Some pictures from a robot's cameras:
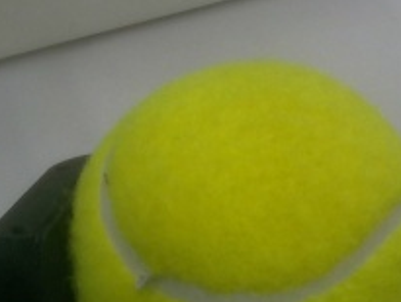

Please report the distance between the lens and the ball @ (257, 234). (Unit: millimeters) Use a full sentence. The ball @ (257, 234) lies at roughly 63mm from the camera.
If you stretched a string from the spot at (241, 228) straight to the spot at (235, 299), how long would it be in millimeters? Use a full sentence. The actual distance between the spot at (241, 228) and the spot at (235, 299) is close to 10mm.
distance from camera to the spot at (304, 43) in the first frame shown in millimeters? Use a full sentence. The depth at the spot at (304, 43) in the first frame shown is 227mm.
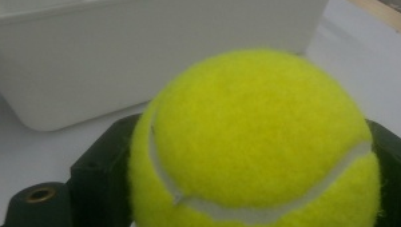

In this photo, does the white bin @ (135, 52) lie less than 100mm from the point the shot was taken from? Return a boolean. false
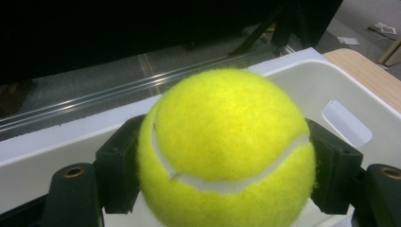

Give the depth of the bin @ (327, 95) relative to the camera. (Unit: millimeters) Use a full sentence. The picture puts the bin @ (327, 95) at a depth of 171mm.
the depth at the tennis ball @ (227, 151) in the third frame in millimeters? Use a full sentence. The tennis ball @ (227, 151) in the third frame lies at roughly 60mm from the camera.
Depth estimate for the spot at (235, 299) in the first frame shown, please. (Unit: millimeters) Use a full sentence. The distance between the lens and the spot at (235, 299) in the first frame shown is 62mm.
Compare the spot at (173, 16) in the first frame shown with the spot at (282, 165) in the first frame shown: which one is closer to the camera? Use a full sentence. Between the spot at (173, 16) in the first frame shown and the spot at (282, 165) in the first frame shown, the one more in the foreground is the spot at (282, 165) in the first frame shown.
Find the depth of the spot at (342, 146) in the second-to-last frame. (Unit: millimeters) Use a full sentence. The depth at the spot at (342, 146) in the second-to-last frame is 65mm.
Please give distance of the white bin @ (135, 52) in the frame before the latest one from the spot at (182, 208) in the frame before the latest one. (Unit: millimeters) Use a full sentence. distance from the white bin @ (135, 52) in the frame before the latest one to the spot at (182, 208) in the frame before the latest one is roughly 148mm
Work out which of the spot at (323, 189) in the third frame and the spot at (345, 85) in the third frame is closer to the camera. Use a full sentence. Of the spot at (323, 189) in the third frame and the spot at (345, 85) in the third frame, the lower depth value goes to the spot at (323, 189) in the third frame.
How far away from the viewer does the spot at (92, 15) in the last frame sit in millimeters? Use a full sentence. From where the picture was taken, the spot at (92, 15) in the last frame is about 938mm away.
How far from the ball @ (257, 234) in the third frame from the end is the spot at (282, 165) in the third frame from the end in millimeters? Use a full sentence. The estimated distance from the ball @ (257, 234) in the third frame from the end to the spot at (282, 165) in the third frame from the end is 11mm.
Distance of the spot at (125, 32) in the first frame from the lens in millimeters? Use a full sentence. Relative to the camera, the spot at (125, 32) in the first frame sits at a depth of 222mm.
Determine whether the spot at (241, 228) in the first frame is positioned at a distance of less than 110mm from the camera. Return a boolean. true
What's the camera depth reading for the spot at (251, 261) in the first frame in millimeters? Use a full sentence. The camera sees the spot at (251, 261) in the first frame at a depth of 62mm.
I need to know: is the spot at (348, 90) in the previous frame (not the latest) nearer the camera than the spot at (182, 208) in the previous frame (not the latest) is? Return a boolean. false
